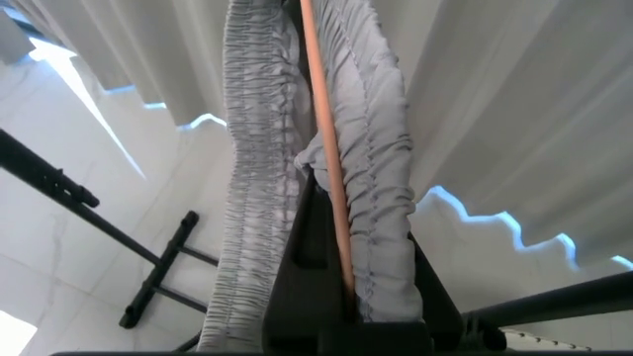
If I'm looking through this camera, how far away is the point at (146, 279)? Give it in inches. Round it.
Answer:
40 in
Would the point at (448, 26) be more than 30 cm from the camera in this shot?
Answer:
Yes
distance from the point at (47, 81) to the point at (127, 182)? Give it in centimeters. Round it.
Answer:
71 cm
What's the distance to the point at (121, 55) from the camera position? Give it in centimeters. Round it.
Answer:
120 cm
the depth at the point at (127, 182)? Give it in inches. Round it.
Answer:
47 in
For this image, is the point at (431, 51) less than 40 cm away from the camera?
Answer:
No
